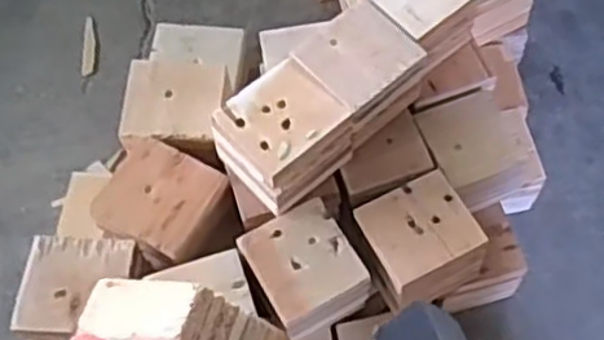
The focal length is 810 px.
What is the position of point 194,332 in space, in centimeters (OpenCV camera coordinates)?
(-4.8, 7.4, 37.7)

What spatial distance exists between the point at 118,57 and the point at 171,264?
15.08 inches

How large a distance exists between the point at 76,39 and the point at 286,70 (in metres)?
0.421

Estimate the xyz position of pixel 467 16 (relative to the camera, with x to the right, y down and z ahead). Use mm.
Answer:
(159, -148, 766)

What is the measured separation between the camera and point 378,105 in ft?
2.369

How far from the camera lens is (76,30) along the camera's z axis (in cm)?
104.6

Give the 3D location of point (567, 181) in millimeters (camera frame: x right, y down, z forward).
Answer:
(306, 14, 912)

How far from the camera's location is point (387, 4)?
29.47 inches

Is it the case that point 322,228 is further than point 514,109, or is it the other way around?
point 514,109

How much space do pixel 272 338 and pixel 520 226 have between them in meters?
0.547

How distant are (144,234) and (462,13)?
0.357m

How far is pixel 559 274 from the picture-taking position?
2.812 feet

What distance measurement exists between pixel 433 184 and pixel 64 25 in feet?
1.812

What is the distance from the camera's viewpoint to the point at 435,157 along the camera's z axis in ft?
2.505

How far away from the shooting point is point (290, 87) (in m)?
0.713

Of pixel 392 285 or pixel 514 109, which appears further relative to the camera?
pixel 514 109

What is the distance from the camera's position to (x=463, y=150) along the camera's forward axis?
767 mm

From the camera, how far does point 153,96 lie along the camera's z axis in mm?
806

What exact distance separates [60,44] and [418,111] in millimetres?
485

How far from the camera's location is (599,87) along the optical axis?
974mm

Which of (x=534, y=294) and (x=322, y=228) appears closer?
(x=322, y=228)
